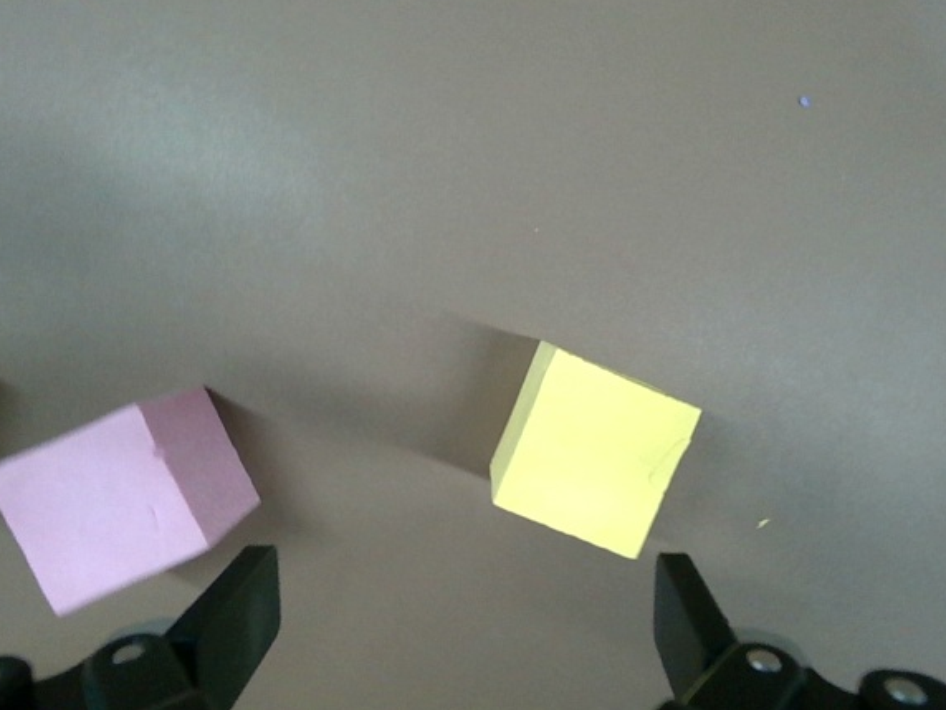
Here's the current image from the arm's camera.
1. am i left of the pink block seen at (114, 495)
No
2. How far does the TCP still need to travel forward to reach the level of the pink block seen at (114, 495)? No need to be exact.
7 cm from the fingertips.
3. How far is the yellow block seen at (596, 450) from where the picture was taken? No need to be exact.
24 cm.
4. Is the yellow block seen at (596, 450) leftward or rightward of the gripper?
From what I can see, right.
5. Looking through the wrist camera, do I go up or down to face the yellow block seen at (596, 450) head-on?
Shift up.
